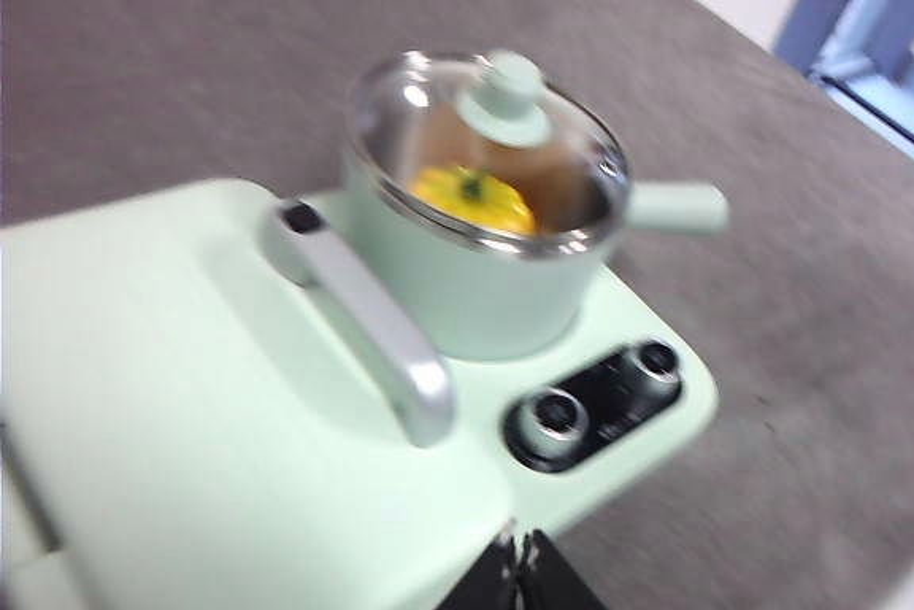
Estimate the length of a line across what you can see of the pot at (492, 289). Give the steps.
True size ≈ 16.3 cm
Opposite edges: (424, 53), (585, 291)
Size in the image = √((585 - 424)² + (291 - 53)²) = 287 px
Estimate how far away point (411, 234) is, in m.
0.349
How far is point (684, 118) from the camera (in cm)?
77.0
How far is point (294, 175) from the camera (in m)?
0.553
